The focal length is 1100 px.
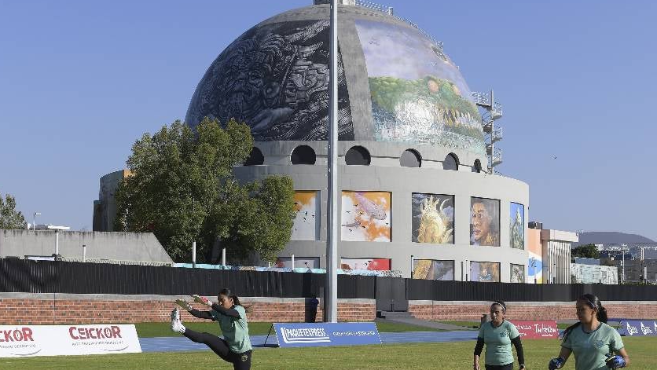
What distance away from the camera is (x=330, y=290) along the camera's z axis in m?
46.8

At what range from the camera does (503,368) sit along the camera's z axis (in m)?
17.0

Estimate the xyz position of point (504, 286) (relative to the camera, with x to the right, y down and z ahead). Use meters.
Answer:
(11.97, 6.91, 75.20)

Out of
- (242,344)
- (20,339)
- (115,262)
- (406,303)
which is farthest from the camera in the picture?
(406,303)

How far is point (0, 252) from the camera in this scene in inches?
2242

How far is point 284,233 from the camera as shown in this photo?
77.1 metres

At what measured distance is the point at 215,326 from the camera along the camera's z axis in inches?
1932

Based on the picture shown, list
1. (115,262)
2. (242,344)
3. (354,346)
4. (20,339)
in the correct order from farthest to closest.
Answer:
(115,262) → (354,346) → (20,339) → (242,344)

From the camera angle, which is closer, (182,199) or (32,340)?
(32,340)

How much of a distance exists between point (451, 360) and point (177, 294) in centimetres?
1951

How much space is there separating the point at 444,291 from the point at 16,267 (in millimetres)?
32379

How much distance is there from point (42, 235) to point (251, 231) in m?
18.7

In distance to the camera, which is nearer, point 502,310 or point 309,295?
point 502,310

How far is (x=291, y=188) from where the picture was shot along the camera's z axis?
78965mm

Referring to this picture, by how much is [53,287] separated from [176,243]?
27.9 m

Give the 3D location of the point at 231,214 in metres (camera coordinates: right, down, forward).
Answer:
(-6.46, 1.93, 73.08)

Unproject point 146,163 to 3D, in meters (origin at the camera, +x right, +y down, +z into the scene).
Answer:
(-12.10, -1.46, 72.99)

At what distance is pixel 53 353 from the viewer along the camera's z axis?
32.2 metres

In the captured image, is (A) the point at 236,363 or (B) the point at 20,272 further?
(B) the point at 20,272

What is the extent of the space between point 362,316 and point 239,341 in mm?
42691

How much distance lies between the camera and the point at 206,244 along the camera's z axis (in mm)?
76107

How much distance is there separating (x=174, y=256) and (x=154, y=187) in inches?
203

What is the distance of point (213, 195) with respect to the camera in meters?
73.3
